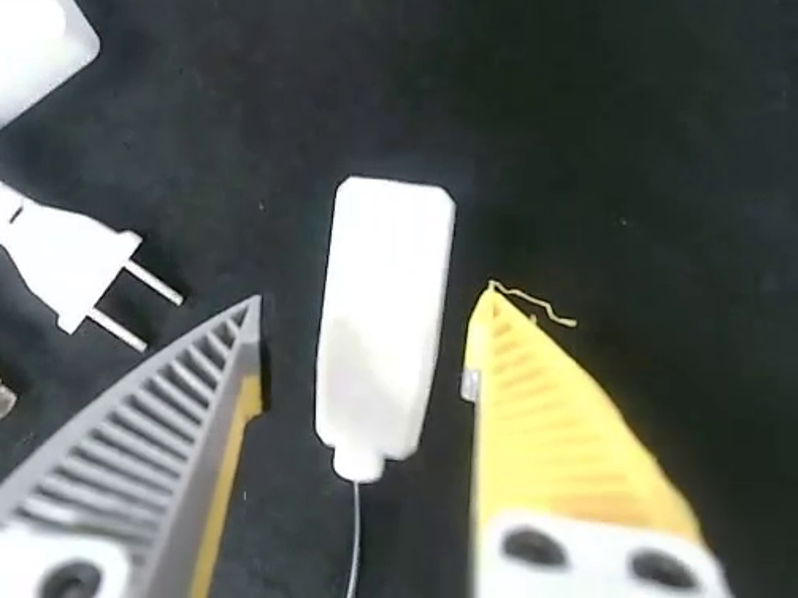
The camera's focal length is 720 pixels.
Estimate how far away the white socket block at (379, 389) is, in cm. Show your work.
Real size ~ 2.1 cm
Endpoints: (314, 382), (428, 395)
Size in pixels = sqrt((428 - 314)**2 + (395 - 382)**2) = 115 px
Depth = focal length * real size / size in pixels = 720 * 2.1 / 115 = 13.1 cm
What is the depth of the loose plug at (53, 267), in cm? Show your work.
Real size ~ 1.9 cm
Endpoints: (40, 299), (76, 213)
Size in pixels = sqrt((76 - 40)**2 + (299 - 213)**2) = 93 px
Depth = focal length * real size / size in pixels = 720 * 1.9 / 93 = 14.7 cm
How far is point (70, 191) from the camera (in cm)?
16.8
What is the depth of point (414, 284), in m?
0.132
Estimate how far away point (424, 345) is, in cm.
13.1
